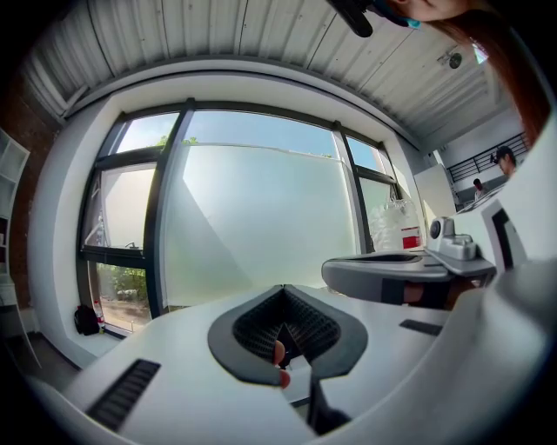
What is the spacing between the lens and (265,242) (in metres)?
0.92

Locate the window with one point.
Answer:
[261,209]

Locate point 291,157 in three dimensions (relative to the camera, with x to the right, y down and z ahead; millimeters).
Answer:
(109, -574, 1131)

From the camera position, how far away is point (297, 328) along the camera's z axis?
82 mm

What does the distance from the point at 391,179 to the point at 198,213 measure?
2.22 m

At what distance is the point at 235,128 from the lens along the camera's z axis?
1052mm

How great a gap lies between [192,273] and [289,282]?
67.7 centimetres

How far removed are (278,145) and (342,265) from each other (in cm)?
126.6

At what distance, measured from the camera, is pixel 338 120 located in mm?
1312

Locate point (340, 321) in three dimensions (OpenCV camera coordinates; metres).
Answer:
(0.030, 0.050, 0.052)

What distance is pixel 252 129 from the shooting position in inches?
43.14

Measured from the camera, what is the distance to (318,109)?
1175 millimetres

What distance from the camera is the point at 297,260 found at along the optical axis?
962 mm

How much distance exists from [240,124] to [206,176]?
2.109 feet

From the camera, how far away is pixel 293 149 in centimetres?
116.7

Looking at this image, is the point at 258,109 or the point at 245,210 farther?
the point at 258,109

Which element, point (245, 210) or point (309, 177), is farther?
point (309, 177)

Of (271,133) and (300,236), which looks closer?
(300,236)
